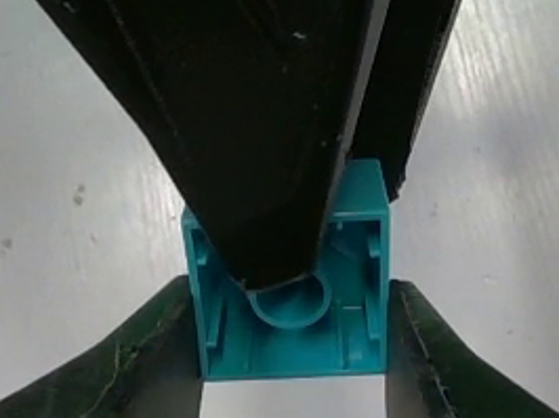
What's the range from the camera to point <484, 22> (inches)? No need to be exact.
14 inches
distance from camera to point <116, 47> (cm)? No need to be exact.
11 centimeters
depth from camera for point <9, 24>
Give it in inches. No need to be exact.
16 inches
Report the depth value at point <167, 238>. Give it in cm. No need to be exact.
38 centimeters
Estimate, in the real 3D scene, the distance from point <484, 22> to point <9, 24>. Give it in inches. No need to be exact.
9 inches
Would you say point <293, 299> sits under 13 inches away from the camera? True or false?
true
